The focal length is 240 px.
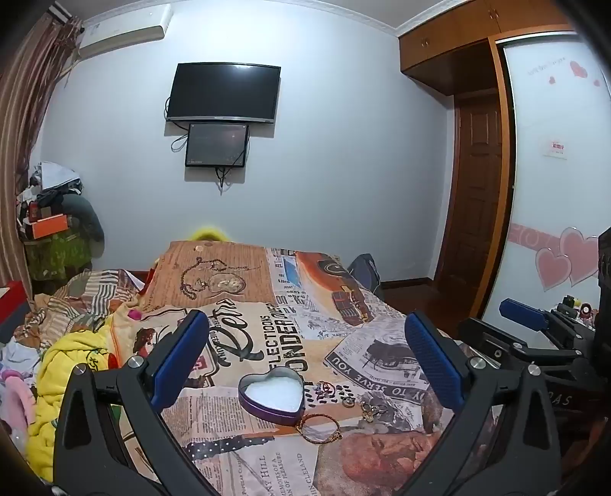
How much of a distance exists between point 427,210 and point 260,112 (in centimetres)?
170.7

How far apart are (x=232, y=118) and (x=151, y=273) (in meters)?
1.085

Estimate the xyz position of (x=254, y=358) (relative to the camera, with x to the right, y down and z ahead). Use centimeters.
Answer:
(-9.6, 20.7, 38.8)

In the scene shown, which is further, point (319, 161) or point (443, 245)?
point (443, 245)

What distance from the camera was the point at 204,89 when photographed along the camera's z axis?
116.7 centimetres

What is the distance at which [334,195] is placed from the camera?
5.630 ft

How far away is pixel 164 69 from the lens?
1.074m

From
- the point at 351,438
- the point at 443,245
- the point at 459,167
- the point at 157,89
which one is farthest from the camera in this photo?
the point at 443,245

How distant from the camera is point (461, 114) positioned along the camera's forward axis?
65.76 inches

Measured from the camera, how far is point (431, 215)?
206.2cm

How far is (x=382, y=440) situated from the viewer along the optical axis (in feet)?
0.791

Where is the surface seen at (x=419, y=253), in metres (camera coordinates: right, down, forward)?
(1.125, 0.077, 2.145)

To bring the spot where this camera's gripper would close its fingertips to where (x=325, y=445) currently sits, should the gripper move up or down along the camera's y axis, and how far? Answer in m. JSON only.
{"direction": "down", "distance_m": 0.236}

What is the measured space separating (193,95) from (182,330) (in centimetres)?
162.1

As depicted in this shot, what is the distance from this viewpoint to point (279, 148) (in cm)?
150.5

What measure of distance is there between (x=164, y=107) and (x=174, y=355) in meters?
1.742

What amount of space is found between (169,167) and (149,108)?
1.593 feet

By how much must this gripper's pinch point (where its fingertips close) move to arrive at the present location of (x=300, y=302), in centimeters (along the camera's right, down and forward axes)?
(-1.9, 14.0, 57.5)

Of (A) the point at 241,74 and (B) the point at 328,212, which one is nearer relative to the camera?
(A) the point at 241,74

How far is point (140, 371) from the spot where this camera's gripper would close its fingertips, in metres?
0.093

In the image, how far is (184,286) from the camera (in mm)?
657

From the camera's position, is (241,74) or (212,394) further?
(241,74)

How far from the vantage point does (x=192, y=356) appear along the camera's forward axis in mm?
82

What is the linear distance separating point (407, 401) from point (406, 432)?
0.059 meters

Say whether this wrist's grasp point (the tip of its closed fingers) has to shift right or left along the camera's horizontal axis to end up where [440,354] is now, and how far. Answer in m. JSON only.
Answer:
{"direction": "right", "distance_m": 0.053}

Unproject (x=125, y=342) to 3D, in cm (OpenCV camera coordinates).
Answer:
(-43.5, 23.1, 40.2)

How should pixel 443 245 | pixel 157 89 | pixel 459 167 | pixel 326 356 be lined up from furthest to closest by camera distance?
pixel 443 245, pixel 459 167, pixel 157 89, pixel 326 356
